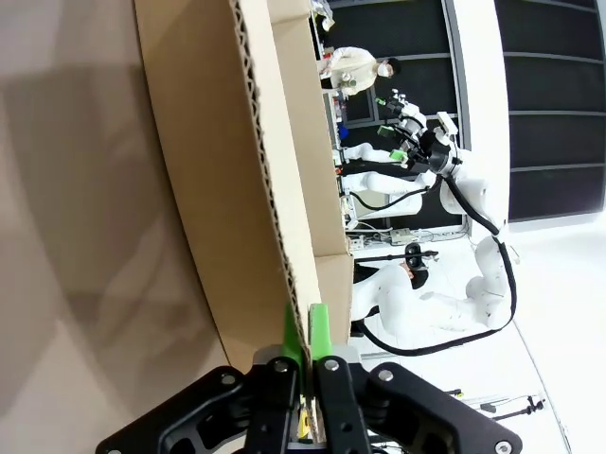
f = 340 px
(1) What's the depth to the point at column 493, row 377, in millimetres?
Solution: 2636 millimetres
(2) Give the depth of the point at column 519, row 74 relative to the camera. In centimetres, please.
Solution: 355.1 centimetres
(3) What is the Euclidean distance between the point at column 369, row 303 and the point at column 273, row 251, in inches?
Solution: 33.5 inches
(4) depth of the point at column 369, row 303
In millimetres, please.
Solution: 1014 millimetres
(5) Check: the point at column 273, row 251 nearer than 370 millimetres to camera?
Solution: Yes
